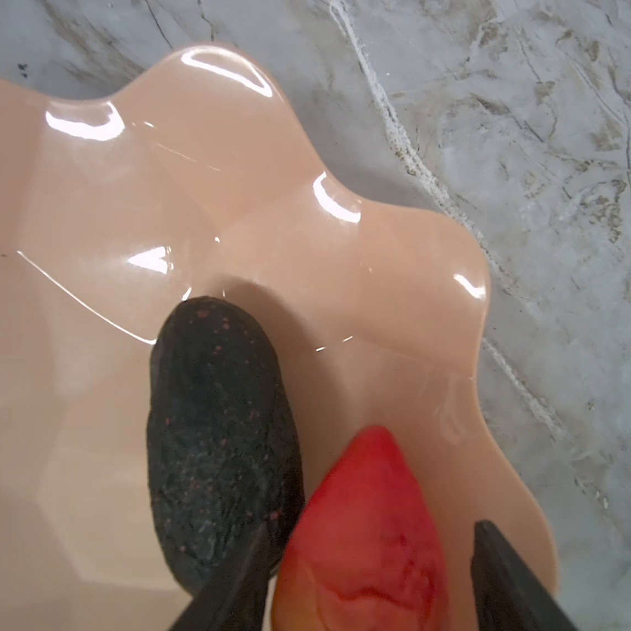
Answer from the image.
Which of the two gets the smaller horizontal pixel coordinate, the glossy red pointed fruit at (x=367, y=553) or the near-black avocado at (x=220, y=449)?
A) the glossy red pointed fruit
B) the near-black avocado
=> B) the near-black avocado
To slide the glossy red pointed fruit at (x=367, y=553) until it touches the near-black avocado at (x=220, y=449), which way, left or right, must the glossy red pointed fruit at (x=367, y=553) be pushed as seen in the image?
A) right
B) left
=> B) left
